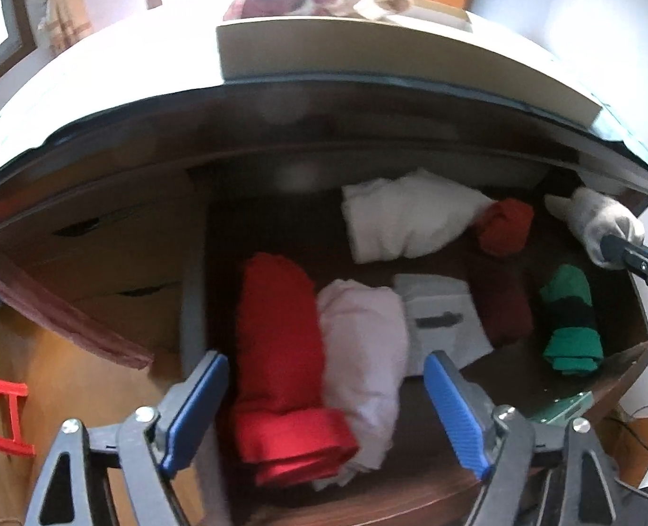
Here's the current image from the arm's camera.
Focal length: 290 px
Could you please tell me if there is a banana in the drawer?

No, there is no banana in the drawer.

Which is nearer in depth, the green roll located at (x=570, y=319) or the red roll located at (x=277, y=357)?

The red roll

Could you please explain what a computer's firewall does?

A firewall monitors network traffic and blocks connections that its rules don't allow.

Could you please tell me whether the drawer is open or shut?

The drawer is open.

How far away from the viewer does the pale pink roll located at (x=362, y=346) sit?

About 17.7 cm

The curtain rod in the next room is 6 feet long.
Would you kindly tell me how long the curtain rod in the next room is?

The curtain rod in the next room is 6 feet long.

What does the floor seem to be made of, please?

It looks like wood.

